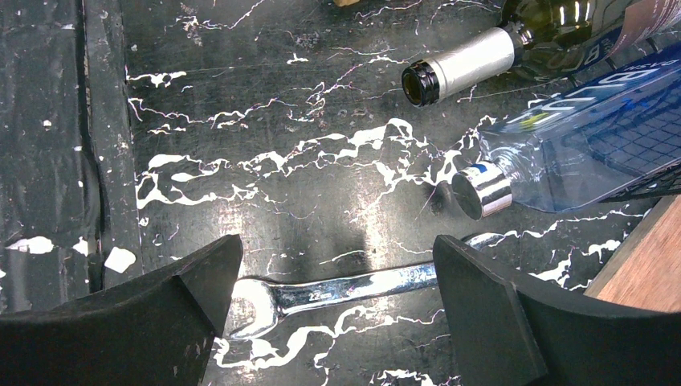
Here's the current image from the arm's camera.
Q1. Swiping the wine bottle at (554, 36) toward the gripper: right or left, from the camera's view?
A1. left

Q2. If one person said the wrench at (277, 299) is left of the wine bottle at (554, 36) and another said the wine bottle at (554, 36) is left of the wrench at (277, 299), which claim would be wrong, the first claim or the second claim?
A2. the second claim

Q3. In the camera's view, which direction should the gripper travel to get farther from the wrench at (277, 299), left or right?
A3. right

